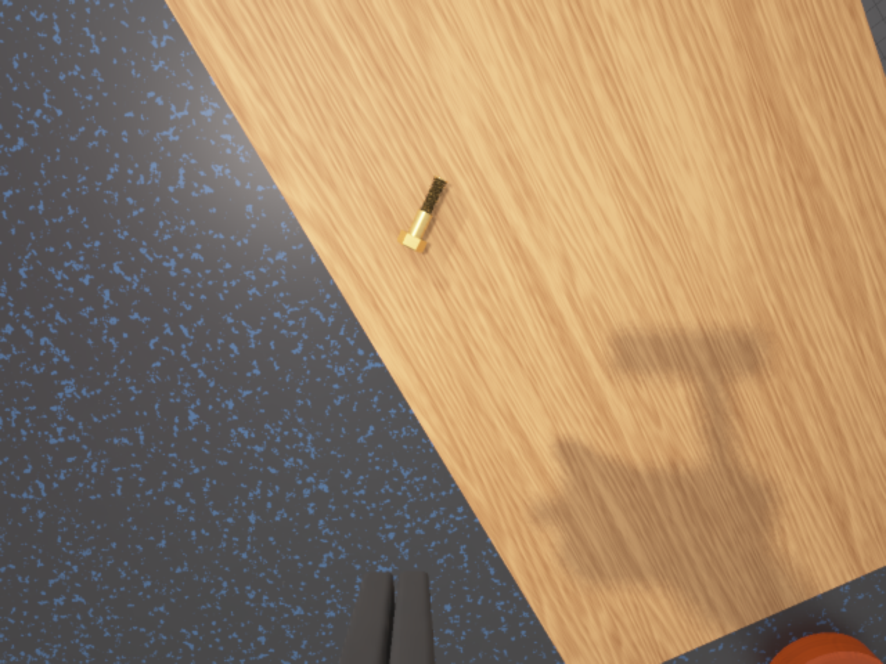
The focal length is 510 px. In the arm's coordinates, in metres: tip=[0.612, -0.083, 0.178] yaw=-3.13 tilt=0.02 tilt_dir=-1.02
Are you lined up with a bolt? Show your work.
Bolt: at (422, 219)
Where the gripper would land: (426, 338)
Gap right in the picture ≈ 0.000 m
Gap up in the picture ≈ 0.079 m
Picture right, in the arm's axes = (cos(yaw), sin(yaw)) = (cos(-3.13), sin(-3.13)) = (-1.000, -0.012)
Picture up, in the arm's axes = (-sin(yaw), cos(yaw)) = (0.012, -1.000)
Move = gap right × picture right + gap up × picture up = 0.000 × (-1.000, -0.012) + 0.079 × (0.012, -1.000) = (0.001, -0.079) m
Goal = tip + move = (0.612, -0.083) + (0.001, -0.079) = (0.613, -0.162) m
Length of the move = √(0.001² + (-0.079)²) = 0.079 m
Lined up (within 0.02 m)? 0.079 ≥ 0.02, so no
